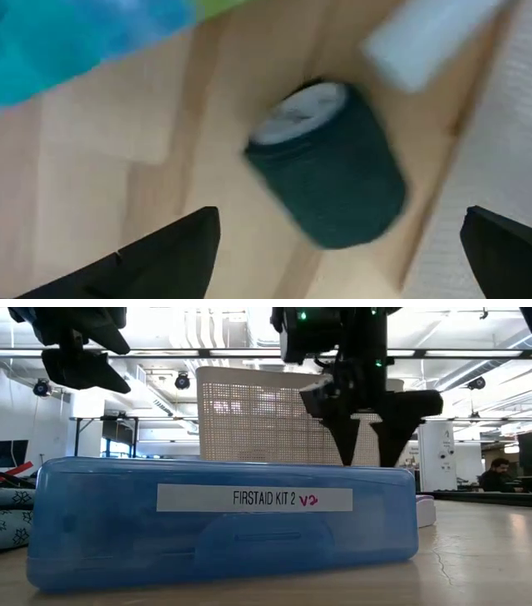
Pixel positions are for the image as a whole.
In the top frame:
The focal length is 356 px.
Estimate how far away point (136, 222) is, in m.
0.154
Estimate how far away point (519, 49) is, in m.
0.133
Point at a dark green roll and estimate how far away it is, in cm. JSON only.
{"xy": [328, 178], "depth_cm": 12.2}
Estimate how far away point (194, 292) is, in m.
0.089
